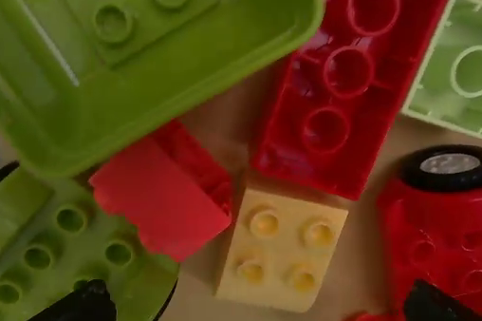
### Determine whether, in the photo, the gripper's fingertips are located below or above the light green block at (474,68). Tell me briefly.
In the photo, the gripper's fingertips are below the light green block at (474,68).

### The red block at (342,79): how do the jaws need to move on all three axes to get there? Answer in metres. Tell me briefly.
Travel 0.023 m to the right, 0.050 m up and 0.028 m forward.

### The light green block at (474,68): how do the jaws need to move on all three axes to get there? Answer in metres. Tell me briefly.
Travel 0.059 m to the right, 0.053 m up and 0.031 m forward.

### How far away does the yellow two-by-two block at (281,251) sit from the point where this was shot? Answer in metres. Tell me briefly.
It's about 0.118 m away.

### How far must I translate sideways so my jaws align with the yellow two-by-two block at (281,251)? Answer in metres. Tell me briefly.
About 0.008 m to the right.

